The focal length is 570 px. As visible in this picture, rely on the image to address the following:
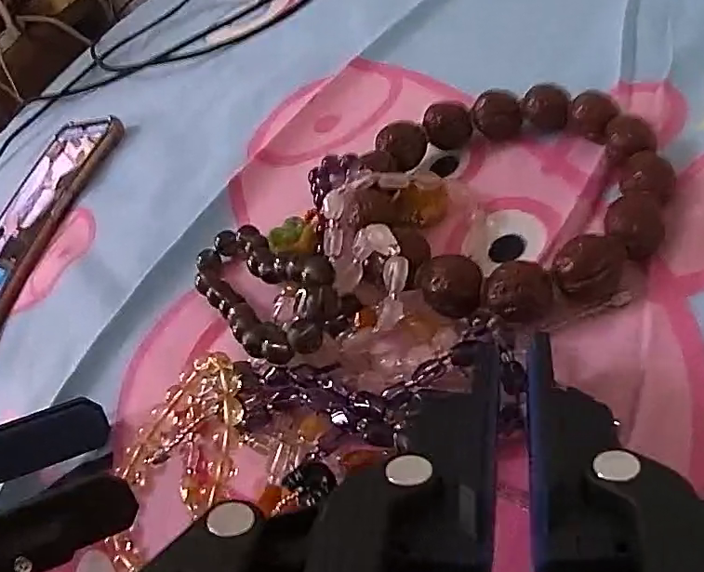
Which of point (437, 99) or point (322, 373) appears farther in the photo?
point (437, 99)

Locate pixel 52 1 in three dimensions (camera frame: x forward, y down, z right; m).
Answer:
(0.594, -0.330, -0.408)

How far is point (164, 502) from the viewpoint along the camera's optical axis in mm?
157

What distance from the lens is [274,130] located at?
0.802 ft

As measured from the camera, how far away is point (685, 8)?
0.18 m

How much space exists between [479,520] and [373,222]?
0.10 meters

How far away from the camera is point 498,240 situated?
0.16 metres

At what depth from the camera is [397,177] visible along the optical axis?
0.17 meters

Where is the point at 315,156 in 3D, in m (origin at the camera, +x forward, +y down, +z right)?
(0.220, -0.049, -0.015)

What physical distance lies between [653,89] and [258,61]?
0.693ft

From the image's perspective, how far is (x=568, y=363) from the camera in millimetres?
128

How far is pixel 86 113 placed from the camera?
37.3cm

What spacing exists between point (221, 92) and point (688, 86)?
0.23m

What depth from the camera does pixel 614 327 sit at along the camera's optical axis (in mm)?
127

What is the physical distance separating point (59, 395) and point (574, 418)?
0.20m

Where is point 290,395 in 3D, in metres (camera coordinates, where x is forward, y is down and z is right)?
(0.149, 0.029, -0.017)

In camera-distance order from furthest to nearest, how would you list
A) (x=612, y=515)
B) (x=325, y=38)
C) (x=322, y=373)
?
(x=325, y=38)
(x=322, y=373)
(x=612, y=515)

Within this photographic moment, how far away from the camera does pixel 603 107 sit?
155 millimetres

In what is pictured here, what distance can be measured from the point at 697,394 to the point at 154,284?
0.19m

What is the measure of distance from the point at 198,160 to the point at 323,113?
0.07m

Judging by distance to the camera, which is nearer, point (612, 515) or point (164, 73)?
point (612, 515)

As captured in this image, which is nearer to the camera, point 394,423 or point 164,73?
point 394,423

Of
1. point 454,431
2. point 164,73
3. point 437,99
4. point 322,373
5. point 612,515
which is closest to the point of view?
point 612,515
